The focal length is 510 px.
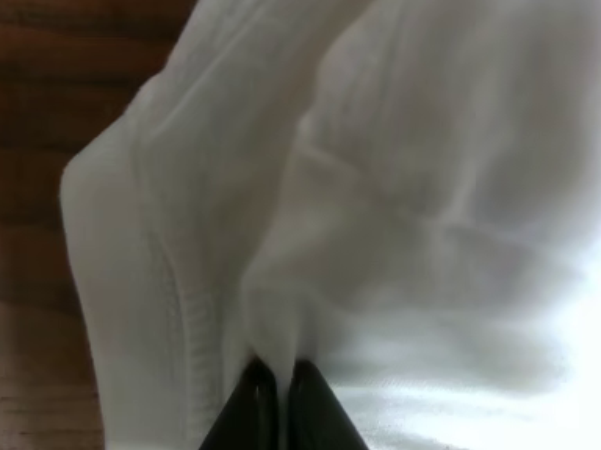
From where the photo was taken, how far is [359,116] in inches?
3.35

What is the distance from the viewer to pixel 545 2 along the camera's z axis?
0.083 meters

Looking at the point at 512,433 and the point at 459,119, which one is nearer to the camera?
the point at 459,119

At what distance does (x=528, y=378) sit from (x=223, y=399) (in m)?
0.061

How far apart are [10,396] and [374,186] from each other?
0.247ft

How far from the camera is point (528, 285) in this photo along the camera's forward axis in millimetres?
98

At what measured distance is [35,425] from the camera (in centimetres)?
9.2

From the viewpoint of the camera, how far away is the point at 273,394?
0.291 feet

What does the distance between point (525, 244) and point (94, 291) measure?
0.078 meters

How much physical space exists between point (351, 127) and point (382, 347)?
0.042 m

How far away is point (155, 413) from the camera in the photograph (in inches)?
3.73

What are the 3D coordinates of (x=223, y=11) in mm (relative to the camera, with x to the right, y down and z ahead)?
(-12, -33, 78)

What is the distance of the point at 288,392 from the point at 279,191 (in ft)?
0.119

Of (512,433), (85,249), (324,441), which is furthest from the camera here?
(512,433)

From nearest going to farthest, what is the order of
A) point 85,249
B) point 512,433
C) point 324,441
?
point 324,441 → point 85,249 → point 512,433

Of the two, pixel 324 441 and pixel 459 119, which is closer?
pixel 324 441

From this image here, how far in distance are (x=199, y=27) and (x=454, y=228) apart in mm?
56

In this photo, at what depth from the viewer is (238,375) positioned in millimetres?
95

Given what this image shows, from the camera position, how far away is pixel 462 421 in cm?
10.7

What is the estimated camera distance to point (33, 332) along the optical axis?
88mm

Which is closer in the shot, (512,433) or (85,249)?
(85,249)

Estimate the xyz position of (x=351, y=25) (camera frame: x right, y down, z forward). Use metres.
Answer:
(0.008, -0.032, 0.081)

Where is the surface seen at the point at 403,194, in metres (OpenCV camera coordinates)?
(0.018, -0.005, 0.089)
